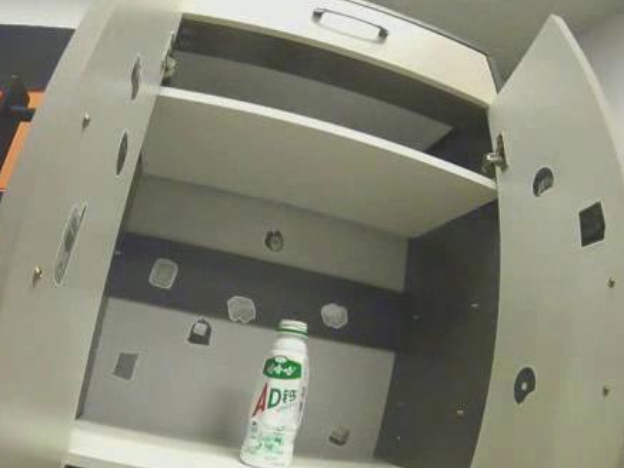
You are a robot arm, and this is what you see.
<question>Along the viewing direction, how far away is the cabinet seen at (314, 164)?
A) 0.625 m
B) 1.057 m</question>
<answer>A</answer>
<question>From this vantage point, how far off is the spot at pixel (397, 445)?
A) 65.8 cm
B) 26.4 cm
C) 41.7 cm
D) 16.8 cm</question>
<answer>A</answer>
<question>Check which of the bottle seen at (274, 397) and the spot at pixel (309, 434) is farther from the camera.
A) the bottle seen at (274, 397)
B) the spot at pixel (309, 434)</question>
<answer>B</answer>
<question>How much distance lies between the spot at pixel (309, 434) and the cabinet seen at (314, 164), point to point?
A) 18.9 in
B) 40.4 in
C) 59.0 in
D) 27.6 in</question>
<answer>A</answer>
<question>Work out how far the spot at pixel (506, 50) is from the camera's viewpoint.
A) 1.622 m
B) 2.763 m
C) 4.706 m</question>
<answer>A</answer>
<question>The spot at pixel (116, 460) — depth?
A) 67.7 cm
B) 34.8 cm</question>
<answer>B</answer>
